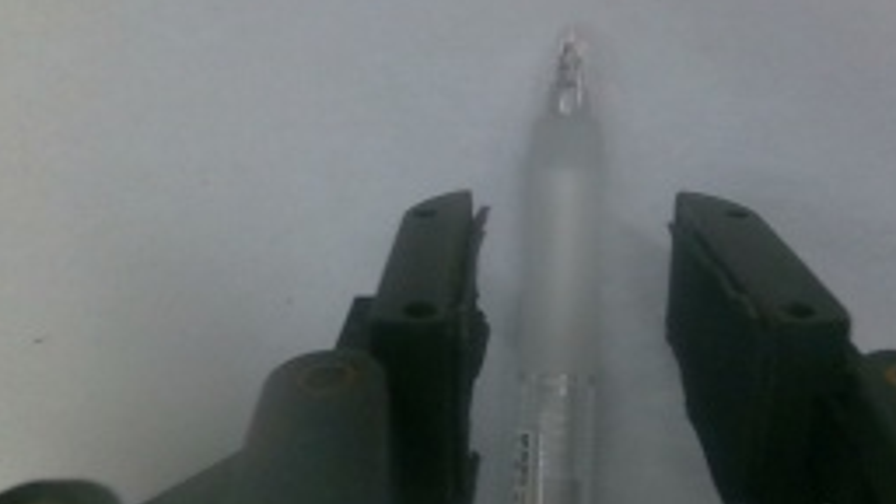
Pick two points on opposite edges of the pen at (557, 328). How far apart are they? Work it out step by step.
Physical size ≈ 1.2 cm
Edges: (519, 327), (596, 330)
Apparent size = √((596 − 519)² + (330 − 327)²) = 77 px
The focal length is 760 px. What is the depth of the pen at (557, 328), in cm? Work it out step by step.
Distance from the camera = focal length × physical size / apparent size = 760 × 1.2 / 77 = 11.8 cm
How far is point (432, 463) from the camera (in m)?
0.076
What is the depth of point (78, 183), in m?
0.129
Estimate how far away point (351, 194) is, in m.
0.126
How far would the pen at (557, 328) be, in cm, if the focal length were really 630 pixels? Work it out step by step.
Distance from the camera = focal length × physical size / apparent size = 630 × 1.2 / 77 = 9.8 cm
